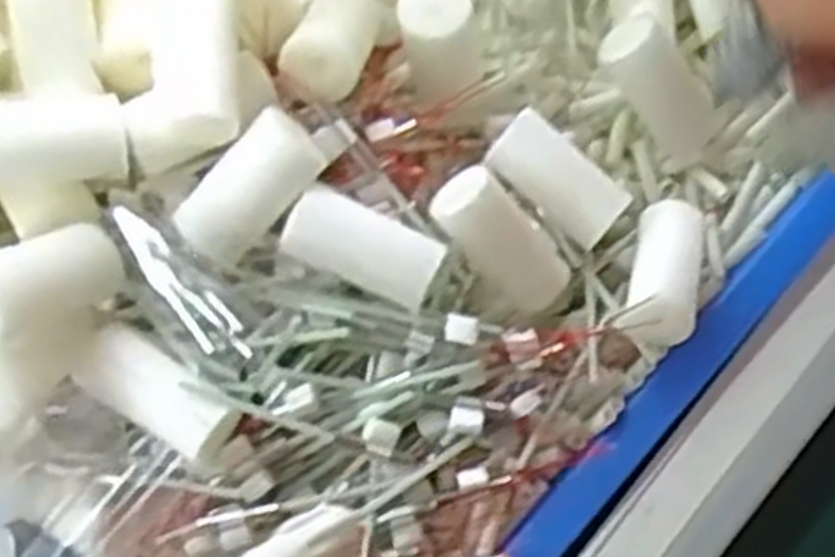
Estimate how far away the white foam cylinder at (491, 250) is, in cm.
32.3
